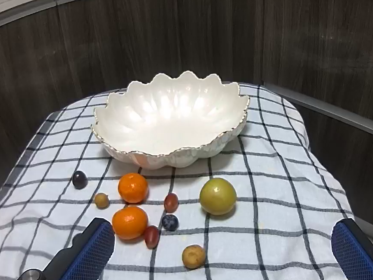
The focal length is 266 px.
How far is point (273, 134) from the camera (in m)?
0.484
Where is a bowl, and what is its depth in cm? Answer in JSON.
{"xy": [172, 119], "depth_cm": 53.4}
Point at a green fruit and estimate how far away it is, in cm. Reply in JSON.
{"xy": [217, 196], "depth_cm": 31.8}
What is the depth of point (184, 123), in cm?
51.9
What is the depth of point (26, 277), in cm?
5.9
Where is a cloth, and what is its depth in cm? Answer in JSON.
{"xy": [262, 274], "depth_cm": 26.1}
